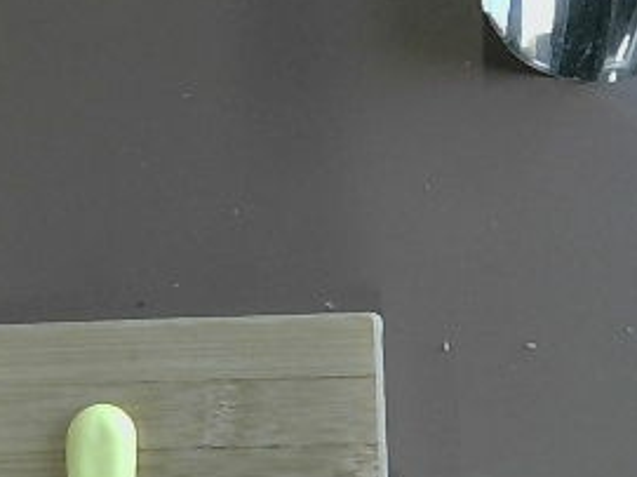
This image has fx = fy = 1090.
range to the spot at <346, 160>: 14.8 in
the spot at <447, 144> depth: 14.6 in
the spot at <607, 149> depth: 14.3 in
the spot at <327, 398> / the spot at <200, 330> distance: 1.9 in
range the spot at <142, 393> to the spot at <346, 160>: 4.1 in
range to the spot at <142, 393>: 14.5 in
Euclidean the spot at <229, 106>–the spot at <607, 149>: 5.2 in
